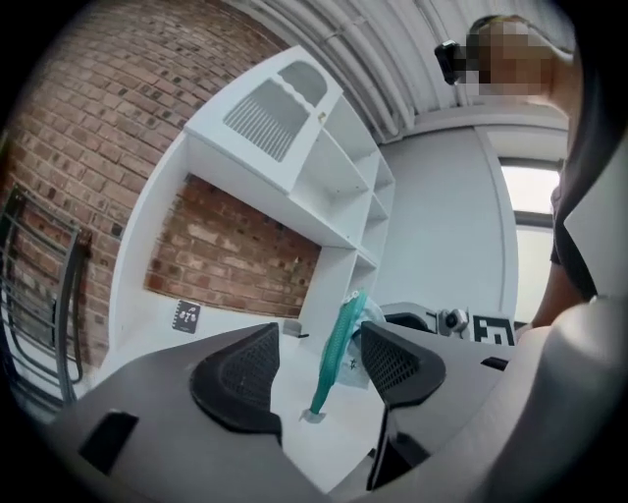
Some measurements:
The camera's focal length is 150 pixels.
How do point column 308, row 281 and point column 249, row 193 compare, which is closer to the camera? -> Point column 249, row 193
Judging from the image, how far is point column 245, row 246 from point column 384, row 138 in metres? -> 1.584 meters
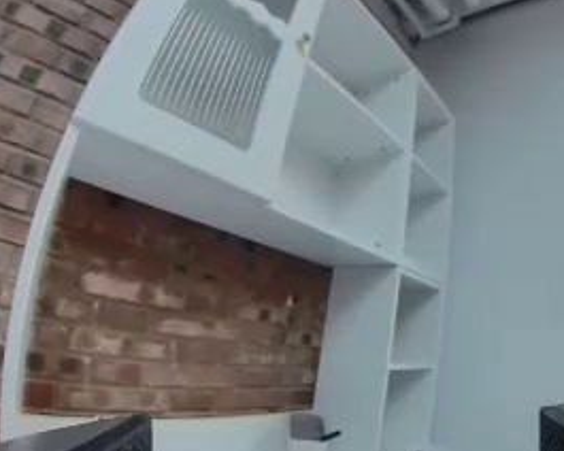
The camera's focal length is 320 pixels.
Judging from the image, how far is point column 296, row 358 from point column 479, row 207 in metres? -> 0.824 meters
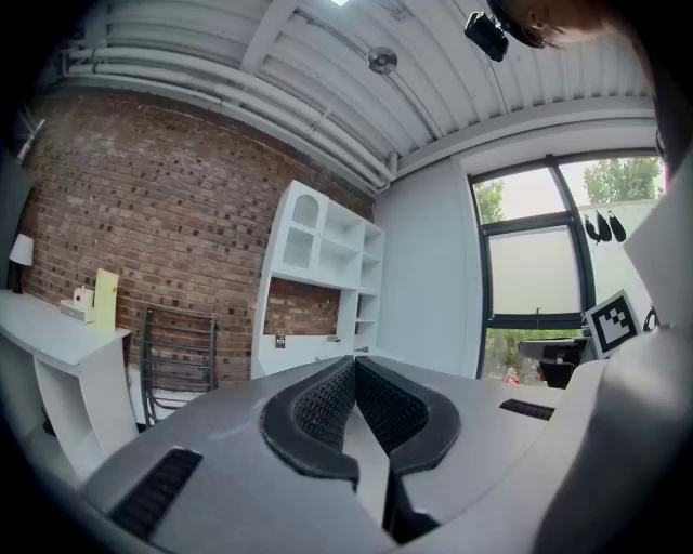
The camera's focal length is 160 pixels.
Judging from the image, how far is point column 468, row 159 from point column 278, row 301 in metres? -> 2.223 meters
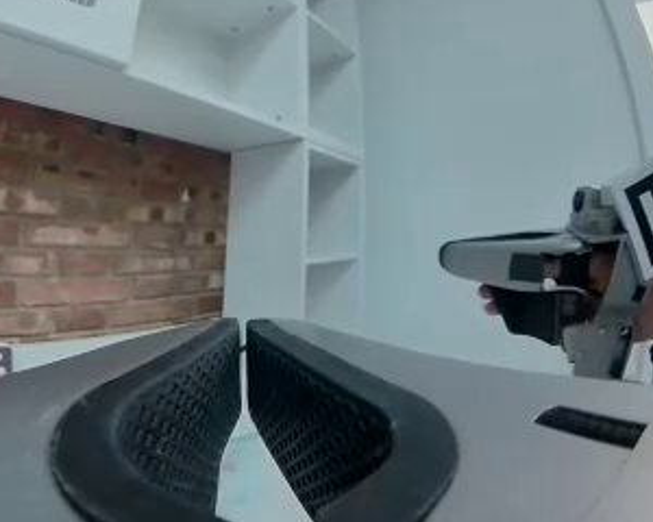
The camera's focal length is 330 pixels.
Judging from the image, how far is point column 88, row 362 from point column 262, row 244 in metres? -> 0.667 meters
